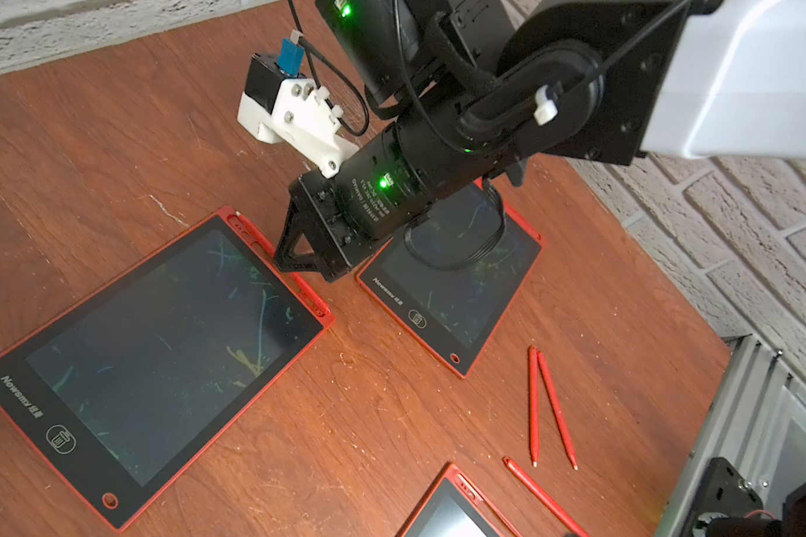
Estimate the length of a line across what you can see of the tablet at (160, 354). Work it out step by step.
True span ≈ 14.2 cm
Edges: (100, 288), (226, 427)
Span in pixels = √((226 − 100)² + (427 − 288)²) = 188 px
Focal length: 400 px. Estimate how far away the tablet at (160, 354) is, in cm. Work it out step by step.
Distance from the camera = focal length × true span / span in pixels = 400 × 14.2 / 188 = 30.2 cm
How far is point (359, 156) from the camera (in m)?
0.26
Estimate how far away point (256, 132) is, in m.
0.29
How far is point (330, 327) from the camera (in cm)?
35.9
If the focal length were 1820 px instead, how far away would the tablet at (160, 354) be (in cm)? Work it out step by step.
Distance from the camera = focal length × true span / span in pixels = 1820 × 14.2 / 188 = 137.5 cm
